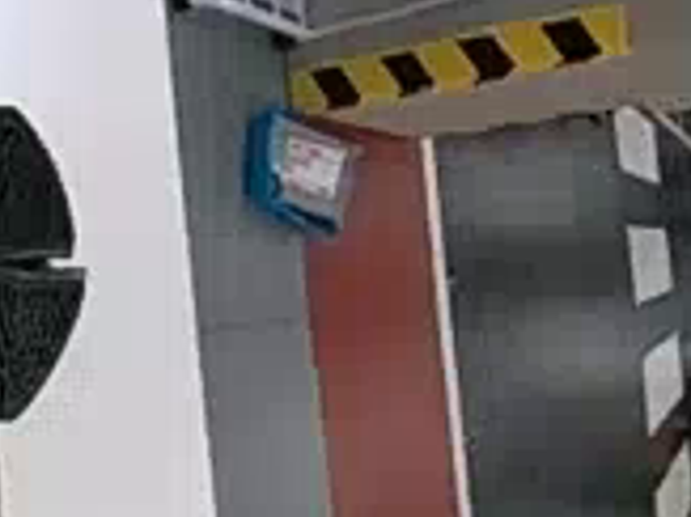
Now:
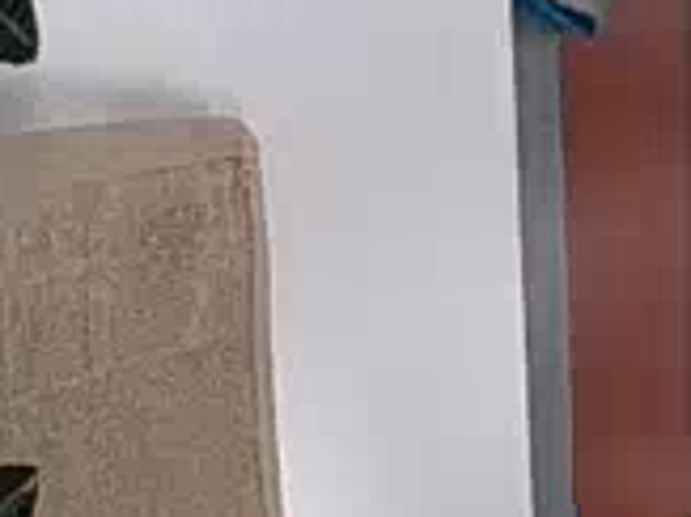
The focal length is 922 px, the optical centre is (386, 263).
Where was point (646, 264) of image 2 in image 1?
[406, 452]
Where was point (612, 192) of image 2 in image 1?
[367, 383]
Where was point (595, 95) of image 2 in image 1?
[343, 291]
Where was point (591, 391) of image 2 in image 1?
out of view
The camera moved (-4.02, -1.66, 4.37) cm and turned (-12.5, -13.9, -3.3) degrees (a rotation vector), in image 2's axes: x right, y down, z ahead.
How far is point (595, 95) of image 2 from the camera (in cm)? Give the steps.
In image 1: (343, 291)
Lens distortion: small
Without the rotation = (343, 291) rotated by (12.5, 13.9, 3.3) degrees = (575, 90)
Parallax in x = 575 - 595 = -20 px
Pixels from centre = 575 - 386 = 189 px
Depth = (focal length × move right - pixels from centre × move ahead) / parallax = (922 × (-4.02) - 189 × 4.37) / (-20) = (-3706.44 - 825.93) / (-20) = -4532.37 / (-20) = 226.6 cm
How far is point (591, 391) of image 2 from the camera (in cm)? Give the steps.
In image 1: out of view, so can't triangulate
Depth by eye ≈ 235.8 cm
